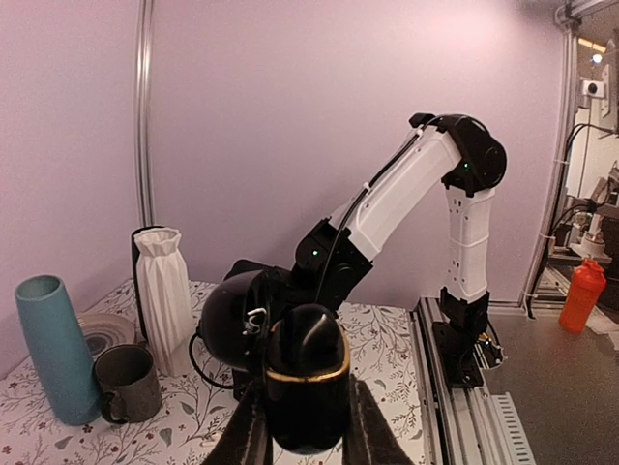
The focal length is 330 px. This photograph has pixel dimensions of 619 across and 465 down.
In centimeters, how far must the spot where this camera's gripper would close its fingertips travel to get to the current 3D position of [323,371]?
3.0

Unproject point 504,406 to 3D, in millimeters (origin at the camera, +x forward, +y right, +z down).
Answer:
(422, 327, 294)

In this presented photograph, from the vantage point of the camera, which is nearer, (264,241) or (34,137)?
(34,137)

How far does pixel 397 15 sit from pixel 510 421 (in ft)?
2.61

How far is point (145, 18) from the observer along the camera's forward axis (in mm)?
660

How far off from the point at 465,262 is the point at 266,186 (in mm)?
473

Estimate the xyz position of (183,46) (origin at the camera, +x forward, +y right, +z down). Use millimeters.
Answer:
(688, -301, -446)

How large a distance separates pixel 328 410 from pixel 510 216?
767mm

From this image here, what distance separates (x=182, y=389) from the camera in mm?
459

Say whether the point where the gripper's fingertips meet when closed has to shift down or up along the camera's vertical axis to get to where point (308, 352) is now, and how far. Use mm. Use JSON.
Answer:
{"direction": "up", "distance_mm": 23}

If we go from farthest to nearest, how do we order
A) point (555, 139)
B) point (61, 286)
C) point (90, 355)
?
point (555, 139) > point (90, 355) > point (61, 286)

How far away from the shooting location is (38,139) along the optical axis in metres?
0.46

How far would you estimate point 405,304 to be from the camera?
0.80 metres

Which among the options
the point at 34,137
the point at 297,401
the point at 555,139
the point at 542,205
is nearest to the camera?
the point at 297,401

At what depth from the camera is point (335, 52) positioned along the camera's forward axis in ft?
2.10

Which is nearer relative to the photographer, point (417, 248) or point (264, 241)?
point (417, 248)

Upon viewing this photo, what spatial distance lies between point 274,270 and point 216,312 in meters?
0.14

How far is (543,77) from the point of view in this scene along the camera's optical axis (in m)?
0.56

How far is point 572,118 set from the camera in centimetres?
55.6

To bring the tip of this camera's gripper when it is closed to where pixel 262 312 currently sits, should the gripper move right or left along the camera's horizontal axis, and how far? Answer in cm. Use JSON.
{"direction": "left", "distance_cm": 3.3}

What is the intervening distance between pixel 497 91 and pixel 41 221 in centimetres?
97.3

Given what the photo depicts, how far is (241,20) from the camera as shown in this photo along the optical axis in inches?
25.52

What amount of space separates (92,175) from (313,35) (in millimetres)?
578

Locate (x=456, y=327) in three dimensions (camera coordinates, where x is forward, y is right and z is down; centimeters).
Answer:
(52.9, 26.9, 17.8)

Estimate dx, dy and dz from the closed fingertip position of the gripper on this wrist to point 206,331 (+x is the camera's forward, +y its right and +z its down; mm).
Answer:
(145, -77, 28)

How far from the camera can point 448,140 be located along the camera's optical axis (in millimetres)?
361

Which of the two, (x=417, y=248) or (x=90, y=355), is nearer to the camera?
(x=90, y=355)
